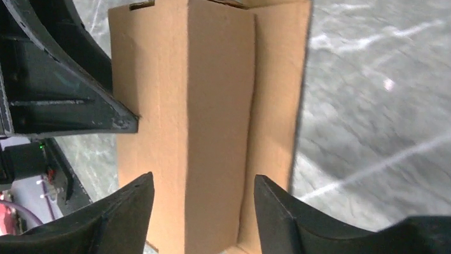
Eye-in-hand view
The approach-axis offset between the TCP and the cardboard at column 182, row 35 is 6.4 cm.
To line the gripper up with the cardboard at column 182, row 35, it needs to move 1.2 cm to the left.
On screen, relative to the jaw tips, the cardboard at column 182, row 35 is higher.
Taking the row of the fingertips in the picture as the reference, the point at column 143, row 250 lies below it.
